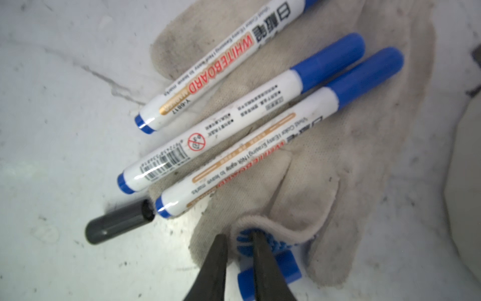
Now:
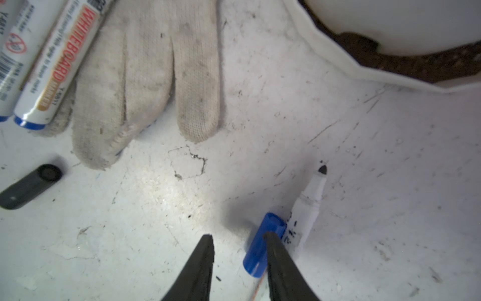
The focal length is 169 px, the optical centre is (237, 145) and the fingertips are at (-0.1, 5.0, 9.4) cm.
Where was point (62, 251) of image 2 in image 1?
out of view
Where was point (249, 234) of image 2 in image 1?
out of view
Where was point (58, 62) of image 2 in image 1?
[230, 175]
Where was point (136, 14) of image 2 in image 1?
[311, 151]
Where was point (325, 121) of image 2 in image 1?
out of view
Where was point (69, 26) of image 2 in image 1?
[259, 152]
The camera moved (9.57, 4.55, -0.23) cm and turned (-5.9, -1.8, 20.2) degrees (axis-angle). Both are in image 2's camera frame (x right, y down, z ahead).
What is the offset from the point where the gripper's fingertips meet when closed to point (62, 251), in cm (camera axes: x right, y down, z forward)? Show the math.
Same point in image 1: out of view, so can't triangulate
Estimated depth ≈ 12.1 cm
Right of the camera ≈ -12.6 cm
Down from the camera ≈ 7.1 cm
From the fingertips = (right, down, depth) - fingertips = (-12.6, 7.1, 12.1) - (-0.1, 5.0, 9.4) = (-12.5, 2.1, 2.7) cm
Between the fingers? no
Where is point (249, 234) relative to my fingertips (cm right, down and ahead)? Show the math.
Same point in image 1: out of view, so can't triangulate
Estimated depth ≈ 11.1 cm
Right of the camera ≈ 0.8 cm
Down from the camera ≈ 5.4 cm
From the fingertips = (right, down, depth) - fingertips = (0.8, 5.4, 11.1) - (-0.1, 5.0, 9.4) = (0.9, 0.4, 1.7) cm
Between the fingers? maybe
